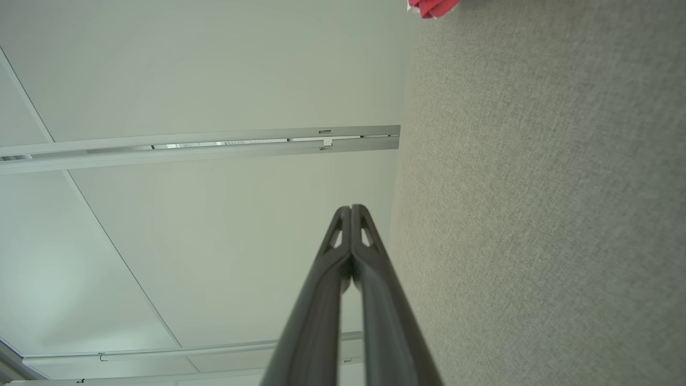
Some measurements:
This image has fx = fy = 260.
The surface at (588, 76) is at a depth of 120 mm.
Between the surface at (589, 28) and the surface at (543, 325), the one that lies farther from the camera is the surface at (543, 325).
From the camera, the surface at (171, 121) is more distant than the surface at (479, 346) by 418 mm.
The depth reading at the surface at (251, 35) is 583 mm.
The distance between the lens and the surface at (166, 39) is 561 mm.
